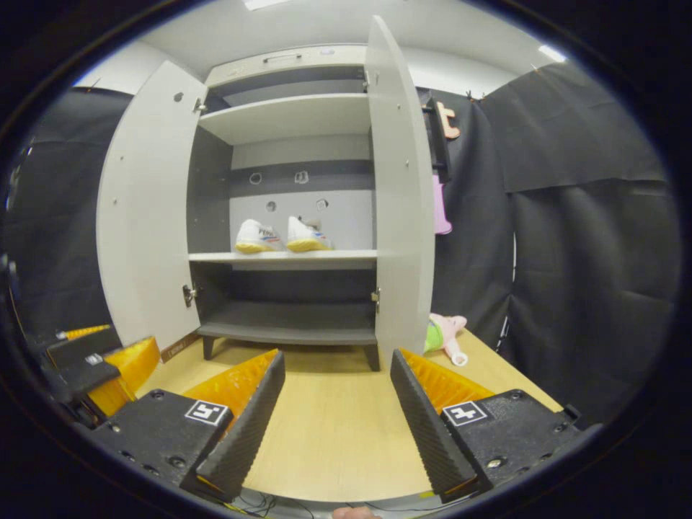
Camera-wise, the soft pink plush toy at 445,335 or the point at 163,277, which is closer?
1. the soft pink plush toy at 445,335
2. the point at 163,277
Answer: 2
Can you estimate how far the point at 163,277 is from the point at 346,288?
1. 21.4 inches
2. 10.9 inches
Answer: 1
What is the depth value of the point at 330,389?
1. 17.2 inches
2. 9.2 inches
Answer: 1
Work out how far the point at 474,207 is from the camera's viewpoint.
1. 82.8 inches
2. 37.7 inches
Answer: 2
